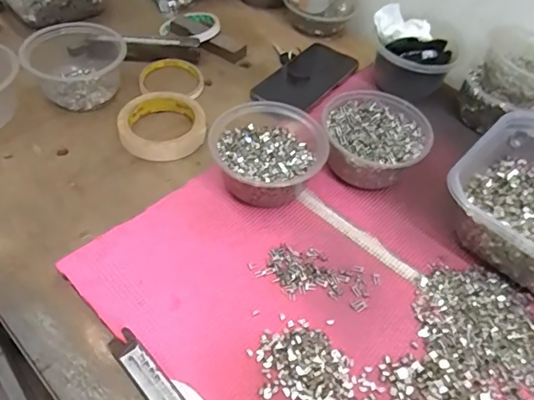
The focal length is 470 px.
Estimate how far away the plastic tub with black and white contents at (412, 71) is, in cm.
60.2
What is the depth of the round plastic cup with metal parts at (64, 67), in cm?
57.5
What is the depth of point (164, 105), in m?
0.54
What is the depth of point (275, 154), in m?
0.46
